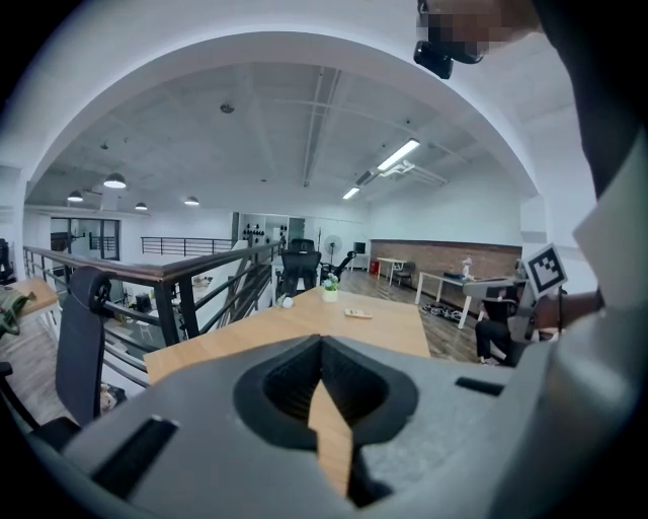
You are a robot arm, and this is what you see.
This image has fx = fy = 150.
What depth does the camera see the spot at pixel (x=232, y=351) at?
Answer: 43 cm.
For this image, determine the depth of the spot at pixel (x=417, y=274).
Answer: 366 cm.
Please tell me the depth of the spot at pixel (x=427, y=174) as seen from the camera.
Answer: 259 cm.
